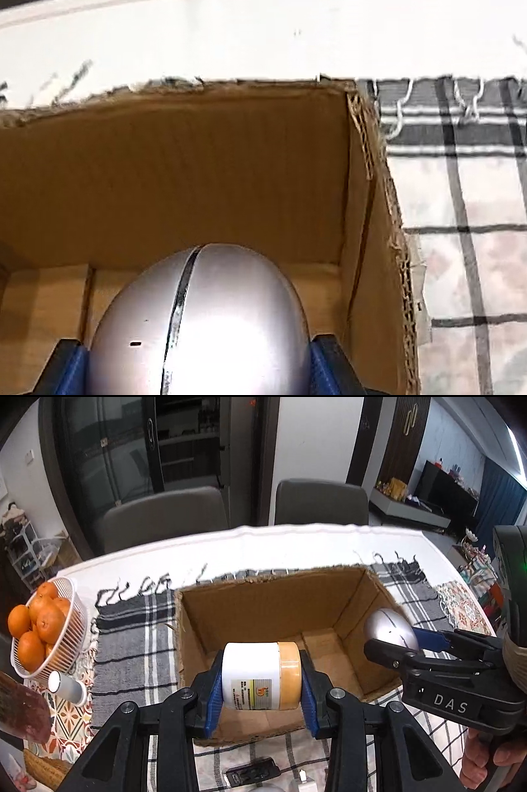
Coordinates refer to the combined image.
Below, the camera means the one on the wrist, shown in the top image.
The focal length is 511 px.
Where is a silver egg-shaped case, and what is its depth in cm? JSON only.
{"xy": [199, 373], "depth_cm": 9.9}
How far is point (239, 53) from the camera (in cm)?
41.3
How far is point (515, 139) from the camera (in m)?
0.32
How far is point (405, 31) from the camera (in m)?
0.39
